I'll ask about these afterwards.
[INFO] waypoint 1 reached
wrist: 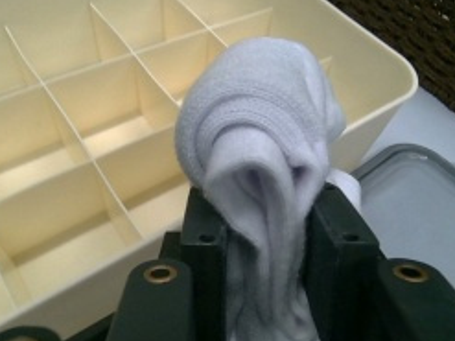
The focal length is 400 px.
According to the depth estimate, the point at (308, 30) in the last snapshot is 278mm from the camera.
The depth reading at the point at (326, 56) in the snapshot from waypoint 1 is 274mm.
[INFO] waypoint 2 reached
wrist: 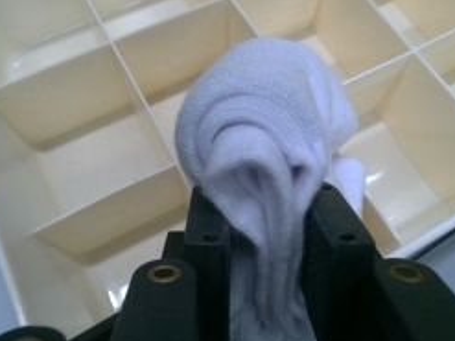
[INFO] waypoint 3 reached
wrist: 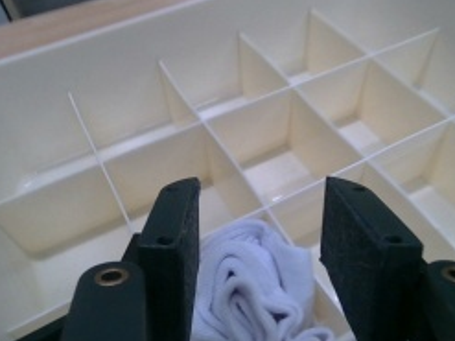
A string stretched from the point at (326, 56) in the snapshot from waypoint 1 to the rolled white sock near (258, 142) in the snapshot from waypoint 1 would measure 215mm.
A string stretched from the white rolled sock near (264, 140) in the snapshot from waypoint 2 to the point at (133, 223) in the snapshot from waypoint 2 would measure 111mm.
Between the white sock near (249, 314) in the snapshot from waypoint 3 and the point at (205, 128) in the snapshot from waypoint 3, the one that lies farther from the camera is the point at (205, 128) in the snapshot from waypoint 3.
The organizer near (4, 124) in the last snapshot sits 221mm from the camera.
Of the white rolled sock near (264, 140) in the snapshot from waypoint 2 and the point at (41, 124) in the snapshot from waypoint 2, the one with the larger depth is the point at (41, 124) in the snapshot from waypoint 2.
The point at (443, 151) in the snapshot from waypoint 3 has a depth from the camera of 221mm.
